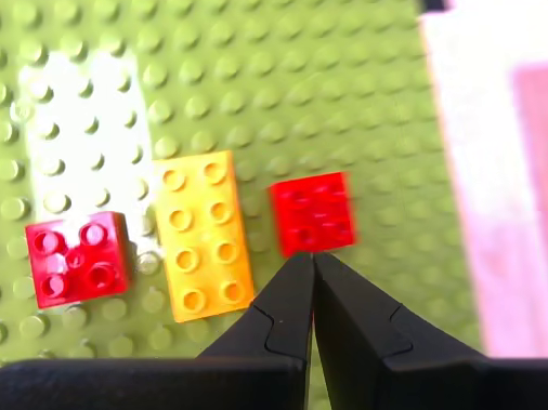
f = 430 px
When the baseplate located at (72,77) is pulled away from the yellow brick located at (197,205), which side of the baseplate goes last, right or left?
Answer:
right
With the camera turning leftward, would whatever is at the centre of the current view leave the shot later or earlier than the baseplate?
Answer:
earlier
